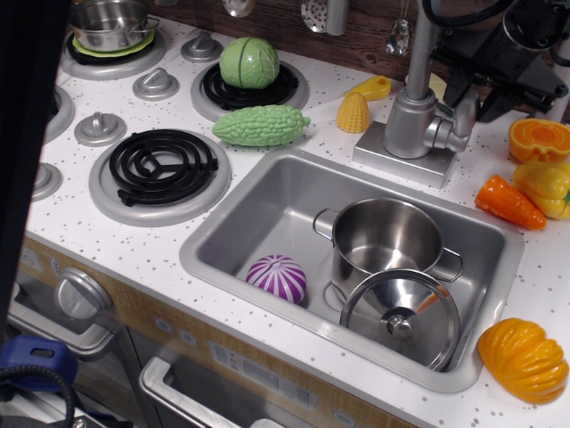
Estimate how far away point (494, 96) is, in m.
0.45
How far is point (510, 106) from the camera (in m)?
0.42
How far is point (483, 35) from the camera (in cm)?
41.2
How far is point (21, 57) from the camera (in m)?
0.12
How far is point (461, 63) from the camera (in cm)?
42.0
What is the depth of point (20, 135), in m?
0.14
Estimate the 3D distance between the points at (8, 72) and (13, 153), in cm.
2.2
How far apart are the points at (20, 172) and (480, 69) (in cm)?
37.3
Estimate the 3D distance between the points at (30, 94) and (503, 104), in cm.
37.9
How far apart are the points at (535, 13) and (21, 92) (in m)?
0.32
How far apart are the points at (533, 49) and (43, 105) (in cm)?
32.8
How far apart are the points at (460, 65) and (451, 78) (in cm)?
1.3
